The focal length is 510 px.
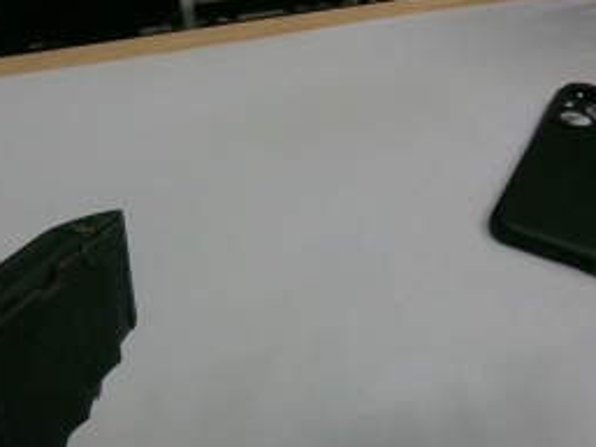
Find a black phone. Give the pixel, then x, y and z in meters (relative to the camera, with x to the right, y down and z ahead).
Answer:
(590, 181), at (0.144, -0.021, 0.239)

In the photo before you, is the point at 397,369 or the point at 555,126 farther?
the point at 555,126

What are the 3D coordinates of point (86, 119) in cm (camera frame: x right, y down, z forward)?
(-13.3, -6.6, 32.5)

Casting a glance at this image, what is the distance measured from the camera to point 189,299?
20.8 cm

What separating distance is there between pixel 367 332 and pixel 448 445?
5.0cm

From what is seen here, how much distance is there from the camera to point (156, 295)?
21.1 cm

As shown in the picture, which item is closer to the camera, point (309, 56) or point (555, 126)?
point (555, 126)

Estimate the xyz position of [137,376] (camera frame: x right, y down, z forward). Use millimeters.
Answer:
(-56, 54, 182)

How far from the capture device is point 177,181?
27.0 cm

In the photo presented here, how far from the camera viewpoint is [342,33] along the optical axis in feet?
1.384

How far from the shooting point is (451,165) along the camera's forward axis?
0.889ft

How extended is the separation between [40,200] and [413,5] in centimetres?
43.2

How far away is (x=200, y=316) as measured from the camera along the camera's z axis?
0.662 ft

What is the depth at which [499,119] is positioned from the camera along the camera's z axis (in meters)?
0.306

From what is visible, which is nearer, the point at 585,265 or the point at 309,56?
the point at 585,265

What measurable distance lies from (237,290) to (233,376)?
0.040 metres

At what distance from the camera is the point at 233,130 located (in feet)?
1.009

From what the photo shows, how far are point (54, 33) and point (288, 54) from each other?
5.573 ft
